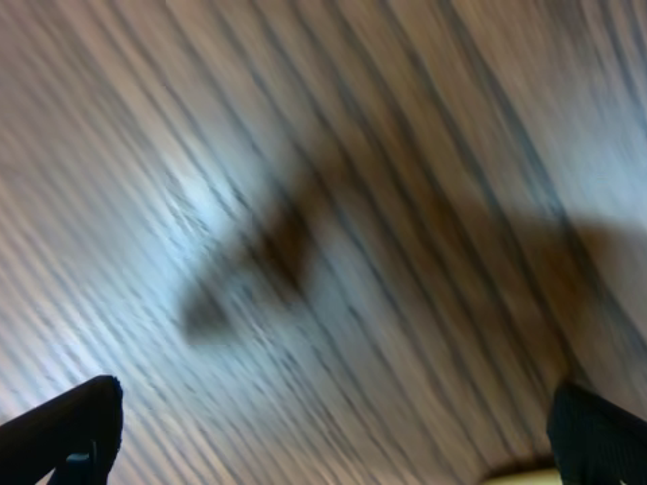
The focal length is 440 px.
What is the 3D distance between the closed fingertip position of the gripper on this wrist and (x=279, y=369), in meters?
0.019

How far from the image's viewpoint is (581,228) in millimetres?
79

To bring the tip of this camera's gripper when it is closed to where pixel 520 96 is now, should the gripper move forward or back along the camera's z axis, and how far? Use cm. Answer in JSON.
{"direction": "back", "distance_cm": 2.1}

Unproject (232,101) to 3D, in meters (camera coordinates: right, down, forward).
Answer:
(-0.018, -0.028, 0.087)

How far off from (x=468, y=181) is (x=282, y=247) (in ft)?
0.134

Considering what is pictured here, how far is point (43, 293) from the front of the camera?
0.117 m

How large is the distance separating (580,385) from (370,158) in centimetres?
6.5

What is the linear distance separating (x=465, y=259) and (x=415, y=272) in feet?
0.034

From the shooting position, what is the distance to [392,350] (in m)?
0.098

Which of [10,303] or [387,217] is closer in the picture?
[387,217]

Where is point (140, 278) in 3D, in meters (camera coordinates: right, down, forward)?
(-0.044, 0.009, 0.108)

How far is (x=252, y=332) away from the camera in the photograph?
10.5 centimetres

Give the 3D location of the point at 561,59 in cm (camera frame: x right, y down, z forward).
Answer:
(3.9, -3.0, 7.0)

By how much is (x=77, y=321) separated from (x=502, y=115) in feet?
0.374

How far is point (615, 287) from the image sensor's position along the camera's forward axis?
0.081m

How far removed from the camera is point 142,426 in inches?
4.99

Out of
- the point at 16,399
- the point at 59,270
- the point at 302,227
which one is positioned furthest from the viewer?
the point at 16,399

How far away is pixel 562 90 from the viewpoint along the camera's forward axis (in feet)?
0.236

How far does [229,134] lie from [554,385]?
86mm

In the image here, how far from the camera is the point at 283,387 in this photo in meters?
0.109

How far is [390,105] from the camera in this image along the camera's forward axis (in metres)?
0.080

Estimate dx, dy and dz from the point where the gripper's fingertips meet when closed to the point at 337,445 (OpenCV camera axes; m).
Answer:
(0.001, 0.018, 0.017)

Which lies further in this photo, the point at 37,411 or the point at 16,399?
the point at 16,399

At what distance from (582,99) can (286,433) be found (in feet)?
0.331

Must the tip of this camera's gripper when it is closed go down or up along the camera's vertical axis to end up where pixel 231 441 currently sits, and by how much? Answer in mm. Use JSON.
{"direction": "down", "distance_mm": 20}

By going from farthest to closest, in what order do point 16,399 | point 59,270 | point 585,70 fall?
point 16,399
point 59,270
point 585,70

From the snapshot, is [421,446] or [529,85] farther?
[421,446]
